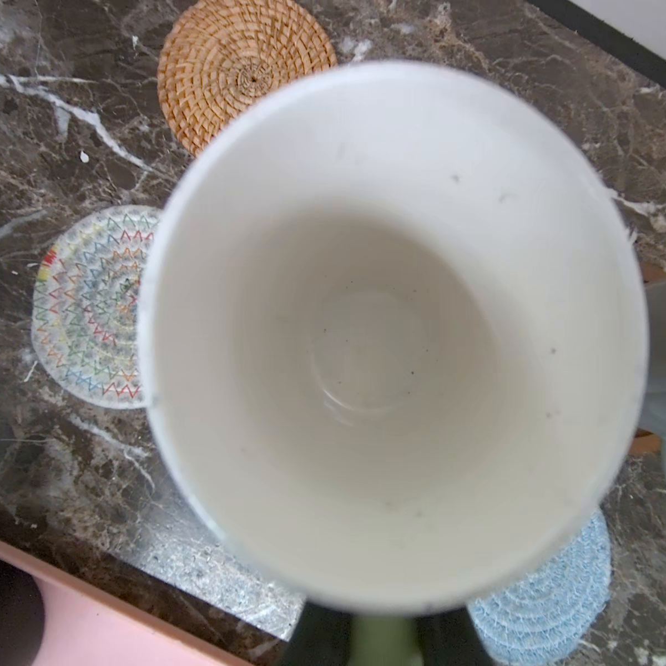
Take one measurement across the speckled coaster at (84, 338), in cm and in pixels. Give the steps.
True size ≈ 9.8 cm
Edges: (85, 399), (100, 211)
Size in the image = √((100 − 85)² + (399 − 211)²) = 189 px
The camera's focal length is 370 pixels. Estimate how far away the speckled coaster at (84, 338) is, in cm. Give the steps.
Depth = focal length × true size ÷ size in the image = 370 × 9.8 ÷ 189 = 19.2 cm
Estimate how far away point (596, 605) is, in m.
0.22
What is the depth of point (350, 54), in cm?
23.1
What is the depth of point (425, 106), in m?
0.06
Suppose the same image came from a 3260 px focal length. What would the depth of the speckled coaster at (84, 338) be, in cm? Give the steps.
Depth = focal length × true size ÷ size in the image = 3260 × 9.8 ÷ 189 = 169.0 cm
